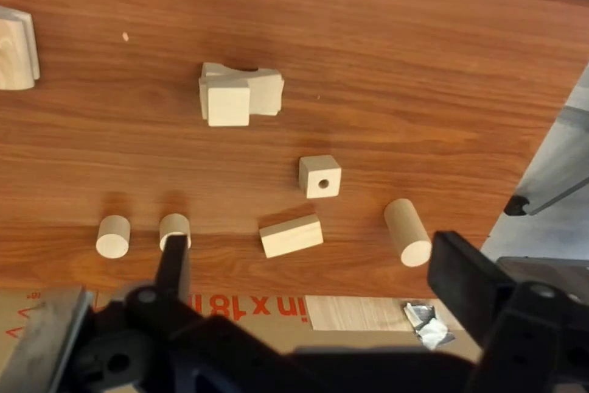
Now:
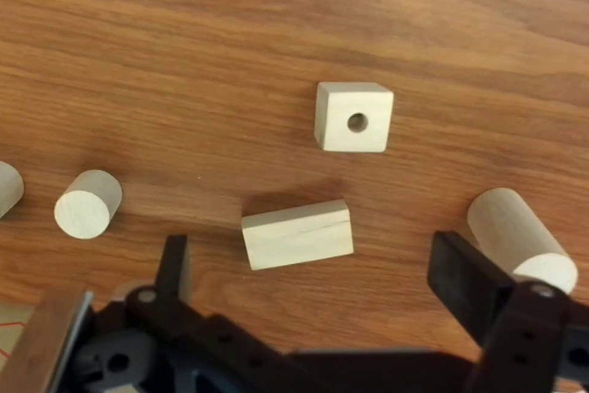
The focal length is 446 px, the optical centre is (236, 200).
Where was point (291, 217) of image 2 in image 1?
[288, 229]
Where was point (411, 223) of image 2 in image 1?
[353, 221]
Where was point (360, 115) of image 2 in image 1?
[325, 180]
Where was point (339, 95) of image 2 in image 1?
[314, 171]
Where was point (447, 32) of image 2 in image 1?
[366, 127]
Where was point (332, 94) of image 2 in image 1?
[310, 172]
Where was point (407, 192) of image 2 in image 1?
[350, 206]
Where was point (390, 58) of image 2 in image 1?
[337, 142]
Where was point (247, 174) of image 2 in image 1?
[261, 206]
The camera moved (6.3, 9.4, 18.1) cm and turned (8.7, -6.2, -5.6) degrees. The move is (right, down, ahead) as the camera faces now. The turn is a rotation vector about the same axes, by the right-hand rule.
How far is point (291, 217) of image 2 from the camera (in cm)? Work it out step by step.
Same point in image 1: (288, 229)
Lens distortion: small
Corrected for the turn = (288, 229) rotated by (-8.7, 6.2, 5.6) degrees = (333, 307)
Disparity in y = 307 - 217 = 90 px
Pixels from centre = 307 - 200 = 107 px
Depth = (focal length · move down - pixels from centre · move ahead) / disparity = (446 · 9.4 - 107 · 18.1) / 90 = (4192.4 - 1936.7) / 90 = 2255.7 / 90 = 25.1 cm
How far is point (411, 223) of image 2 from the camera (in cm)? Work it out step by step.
Same point in image 1: (353, 221)
Lens distortion: small
Corrected for the turn = (353, 221) rotated by (-8.7, 6.2, 5.6) degrees = (403, 306)
Disparity in y = 306 - 223 = 83 px
Pixels from centre = 306 - 200 = 106 px
Depth = (focal length · move down - pixels from centre · move ahead) / disparity = (446 · 9.4 - 106 · 18.1) / 83 = (4192.4 - 1918.6) / 83 = 2273.8 / 83 = 27.4 cm
